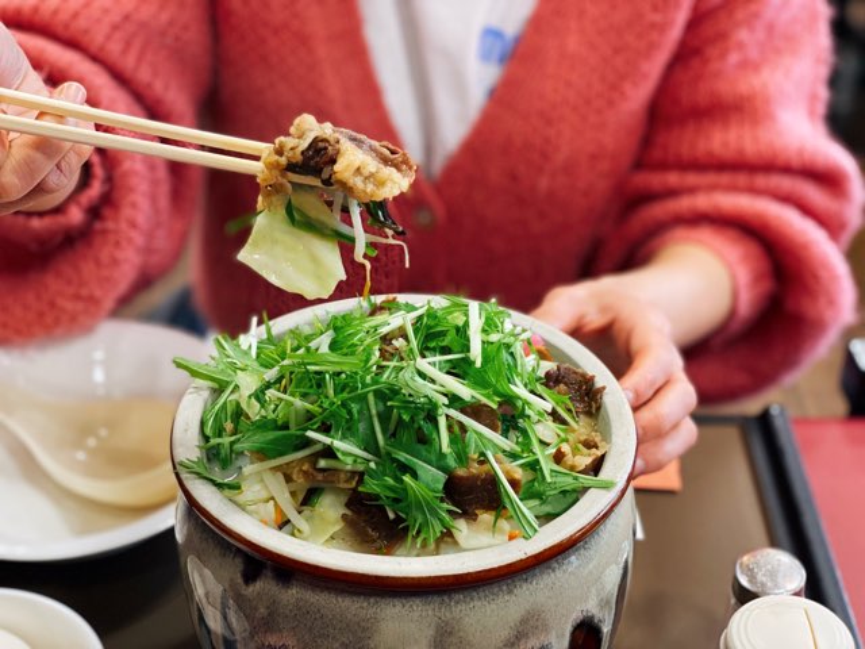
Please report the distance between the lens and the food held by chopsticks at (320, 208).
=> 22.7 inches
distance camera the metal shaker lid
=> 25.0 inches
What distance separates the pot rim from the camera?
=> 20.0 inches
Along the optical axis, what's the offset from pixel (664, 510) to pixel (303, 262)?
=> -6.4 inches
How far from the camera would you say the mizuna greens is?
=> 22.0 inches
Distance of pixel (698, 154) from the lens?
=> 37.2 inches
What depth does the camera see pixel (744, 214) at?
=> 36.4 inches
